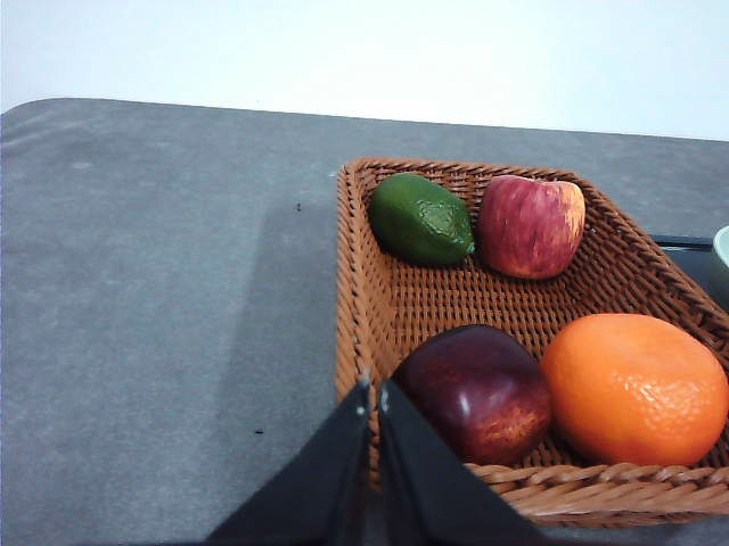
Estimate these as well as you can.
Which way would you flick the green fruit at pixel (418, 221), right or left from the camera's view, to shrink its gap to the orange fruit at pixel (639, 389)?
Answer:
right
To stretch a string straight from the camera to one object, which needs the shorter string, the apple at pixel (530, 226) or the orange fruit at pixel (639, 389)?
Answer:
the orange fruit
Scrolling through this picture from its lower end, which of the green fruit at pixel (418, 221) or the orange fruit at pixel (639, 389) do you come across first?
Answer:
the orange fruit
Which edge should a side-to-side scan start from, left or right, if the green fruit at pixel (418, 221) is meant to come after the orange fruit at pixel (639, 389)?
Answer:
right
In a y-up frame laid over the photo, is the y component of the offset vector from the orange fruit at pixel (639, 389) toward the apple at pixel (530, 226) positive or negative?
Answer:
positive
Would the orange fruit at pixel (639, 389) need a longer hook than the green fruit at pixel (418, 221) to pull it in to the camera?
Answer:
no
